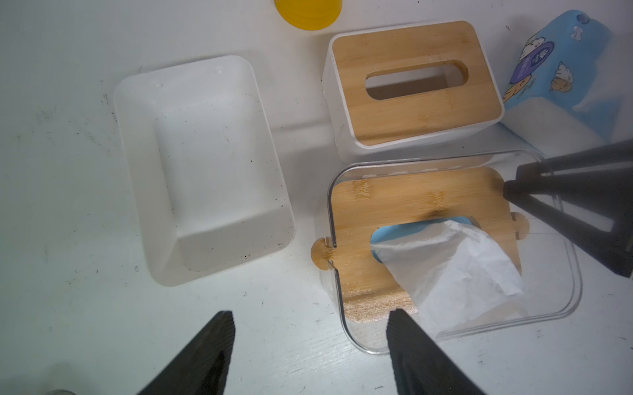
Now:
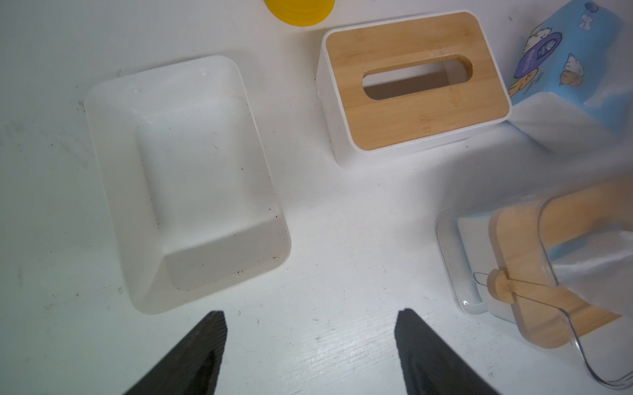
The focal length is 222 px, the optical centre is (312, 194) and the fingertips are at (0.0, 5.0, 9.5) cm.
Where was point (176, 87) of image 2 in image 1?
[193, 83]
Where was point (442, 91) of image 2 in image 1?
[439, 93]
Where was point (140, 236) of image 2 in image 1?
[158, 219]
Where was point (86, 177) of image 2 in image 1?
[109, 165]
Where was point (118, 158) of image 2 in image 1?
[140, 147]
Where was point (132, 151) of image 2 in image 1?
[152, 141]
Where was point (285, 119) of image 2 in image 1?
[293, 116]
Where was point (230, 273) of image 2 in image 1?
[237, 257]
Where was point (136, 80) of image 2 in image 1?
[159, 76]
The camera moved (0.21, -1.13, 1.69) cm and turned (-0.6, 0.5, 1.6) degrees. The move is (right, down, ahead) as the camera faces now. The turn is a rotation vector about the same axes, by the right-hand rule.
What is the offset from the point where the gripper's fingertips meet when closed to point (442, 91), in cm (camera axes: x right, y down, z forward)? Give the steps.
Same point in image 1: (439, 93)
Lens distortion: small
With the camera's turn undone = (439, 93) rotated by (0.6, -0.5, -1.6) degrees = (434, 87)
Parallax in x = 434 - 442 = -8 px, too small to triangulate
Estimated depth: about 21.6 cm
Right of the camera: about 12.7 cm
Down from the camera: about -9.5 cm
From the fingertips = (right, down, depth) - fingertips = (12.7, -9.5, 21.6) - (0.0, 5.0, 9.5) = (12.7, -14.5, 12.1) cm
Between the fingers? no
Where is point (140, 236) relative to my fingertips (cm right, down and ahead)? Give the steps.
Same point in image 1: (158, 219)
Lens distortion: small
With the camera's turn undone = (158, 219) rotated by (0.6, -0.5, -1.6) degrees = (156, 221)
Parallax in x = 156 - 140 = 16 px
Pixels from centre = 156 - 312 = -156 px
Depth = (focal length * move right - pixels from centre * move ahead) / parallax = (222 * 0.21 - (-156) * 1.69) / 16 = (46.62 - (-263.64)) / 16 = 310.26 / 16 = 19.4 cm
Right of the camera: about -15.0 cm
Down from the camera: about 3.4 cm
From the fingertips = (right, down, depth) - fingertips = (-15.0, 3.4, 19.4) - (0.0, 5.0, 9.5) = (-15.0, -1.6, 9.9) cm
Between the fingers? no
